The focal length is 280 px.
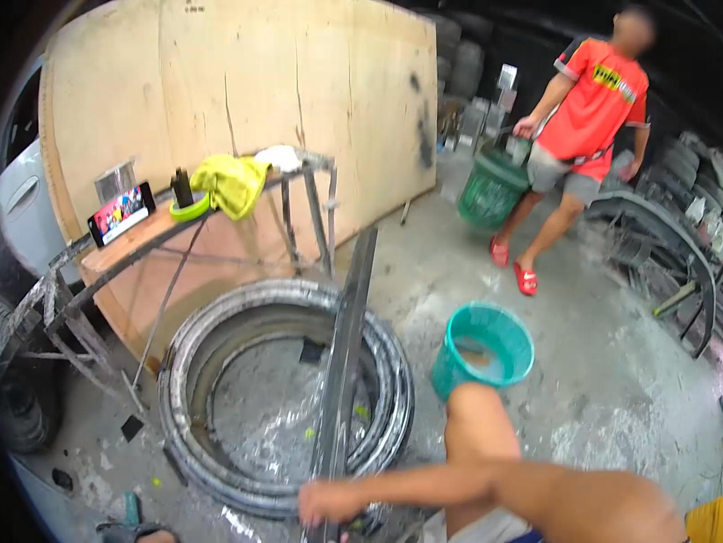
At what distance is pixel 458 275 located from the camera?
4.214ft

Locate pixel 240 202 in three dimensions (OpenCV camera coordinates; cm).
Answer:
(-24.9, -14.1, 51.8)

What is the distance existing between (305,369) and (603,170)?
145.8 cm

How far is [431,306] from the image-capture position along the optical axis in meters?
1.108

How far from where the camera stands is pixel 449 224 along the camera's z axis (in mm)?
1622

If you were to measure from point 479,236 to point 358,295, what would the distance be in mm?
1133

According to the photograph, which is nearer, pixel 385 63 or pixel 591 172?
pixel 591 172

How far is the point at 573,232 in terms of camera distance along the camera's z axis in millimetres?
1720

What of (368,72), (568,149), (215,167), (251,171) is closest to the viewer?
(215,167)

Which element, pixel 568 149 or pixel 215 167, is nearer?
pixel 215 167

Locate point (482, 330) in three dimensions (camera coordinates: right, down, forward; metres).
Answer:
(0.396, 0.195, 0.842)

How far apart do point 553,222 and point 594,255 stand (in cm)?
113.6

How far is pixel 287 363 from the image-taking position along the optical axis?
0.867 metres

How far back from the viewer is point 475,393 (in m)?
0.464

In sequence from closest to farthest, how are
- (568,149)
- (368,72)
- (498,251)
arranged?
(568,149)
(368,72)
(498,251)

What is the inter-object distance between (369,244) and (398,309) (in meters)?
0.305

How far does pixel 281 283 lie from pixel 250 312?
21.5 centimetres

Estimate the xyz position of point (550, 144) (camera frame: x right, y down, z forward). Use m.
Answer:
(0.762, -0.550, 0.868)

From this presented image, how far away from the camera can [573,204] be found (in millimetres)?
900

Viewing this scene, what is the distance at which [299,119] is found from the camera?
892 mm

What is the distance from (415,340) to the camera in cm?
98.8

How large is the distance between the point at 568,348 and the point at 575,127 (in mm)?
991

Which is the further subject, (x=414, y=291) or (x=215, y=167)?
(x=414, y=291)
